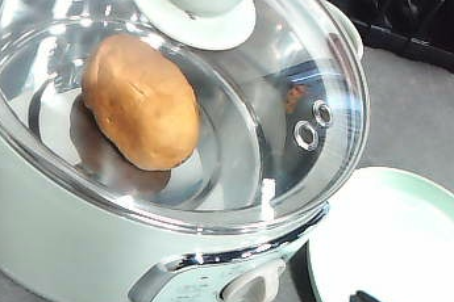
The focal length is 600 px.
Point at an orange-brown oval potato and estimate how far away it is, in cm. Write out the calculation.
Location: (138, 95)
Edge pixels: (95, 51), (190, 153)
Size in the image = √((190 - 95)² + (153 - 51)²) = 139 px
Actual size ≈ 8.6 cm
Distance from the camera = focal length · actual size / size in the image = 600 · 8.6 / 139 = 37.1 cm
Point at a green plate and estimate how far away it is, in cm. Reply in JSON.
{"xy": [399, 239], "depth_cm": 50.8}
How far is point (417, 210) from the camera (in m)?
0.528
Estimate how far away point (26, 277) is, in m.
0.334
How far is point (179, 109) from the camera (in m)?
0.360
